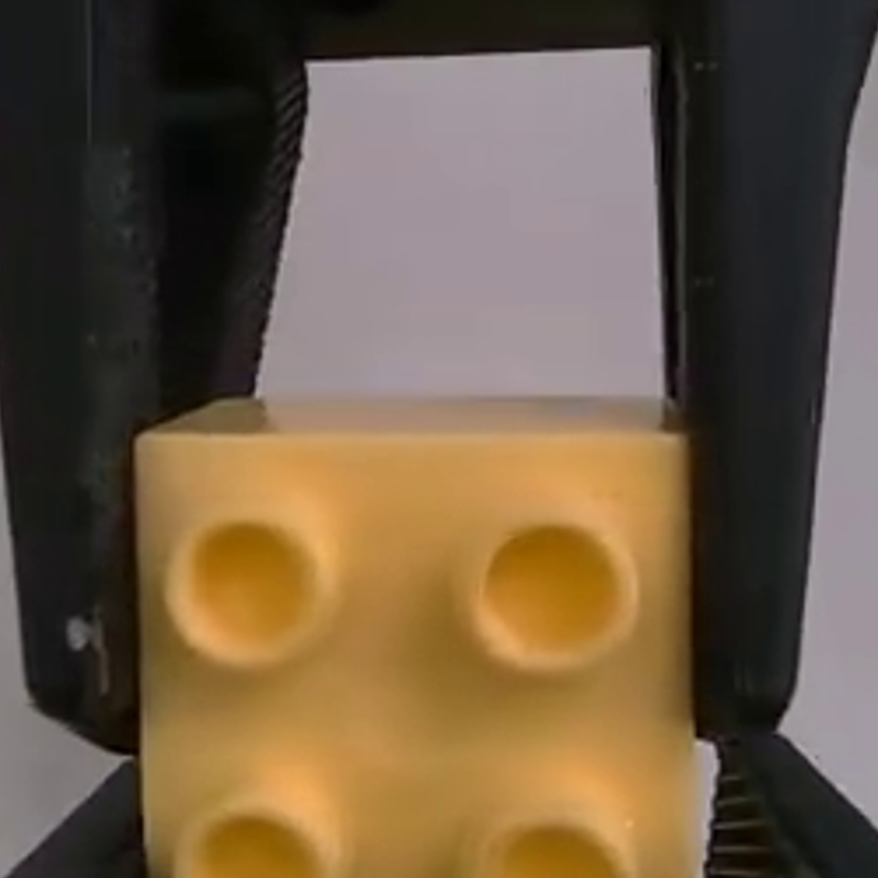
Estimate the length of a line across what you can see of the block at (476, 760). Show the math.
True span ~ 3.1 cm
Endpoints: (141, 760), (697, 760)
Span in pixels = 697 - 141 = 556 px
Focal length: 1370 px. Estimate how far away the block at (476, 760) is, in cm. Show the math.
Depth = focal length * true span / span in pixels = 1370 * 3.1 / 556 = 7.6 cm
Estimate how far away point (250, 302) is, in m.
0.11
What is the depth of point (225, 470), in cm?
7.7
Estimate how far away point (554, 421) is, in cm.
8.3
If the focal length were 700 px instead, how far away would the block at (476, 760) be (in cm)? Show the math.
Depth = focal length * true span / span in pixels = 700 * 3.1 / 556 = 3.9 cm
